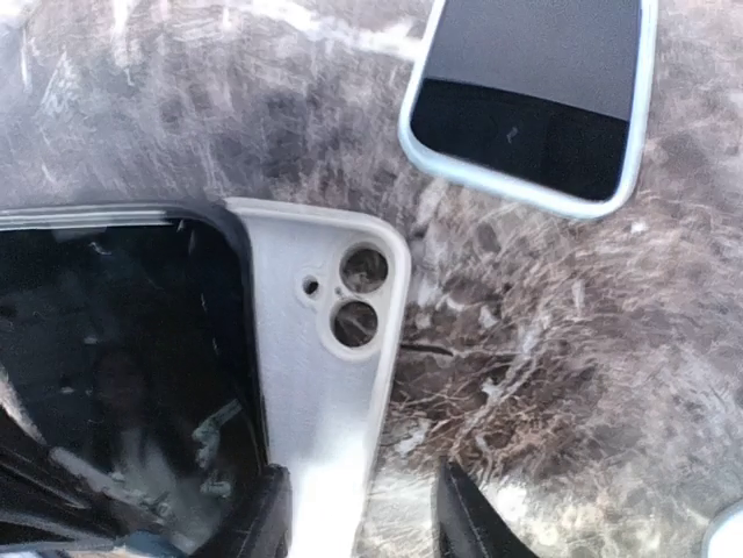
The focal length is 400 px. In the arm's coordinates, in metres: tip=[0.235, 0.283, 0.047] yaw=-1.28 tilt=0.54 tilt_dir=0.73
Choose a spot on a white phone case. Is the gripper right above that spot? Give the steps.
White phone case: pixel (326, 390)
Where the gripper would land: (389, 435)
Gap right in the picture ≈ -0.021 m
Gap up in the picture ≈ 0.016 m
Picture right, in the arm's axes = (cos(yaw), sin(yaw)) = (cos(-1.28), sin(-1.28)) = (0.287, -0.958)
Picture up, in the arm's axes = (-sin(yaw), cos(yaw)) = (0.958, 0.287)
Move = gap right × picture right + gap up × picture up = -0.021 × (0.287, -0.958) + 0.016 × (0.958, 0.287) = (0.009, 0.025) m
Target = tip + move = (0.235, 0.283) + (0.009, 0.025) = (0.244, 0.308) m
Distance to move = √(0.009² + 0.025²) = 0.027 m
Lined up (within 0.02 m)? 0.027 ≥ 0.02, so no
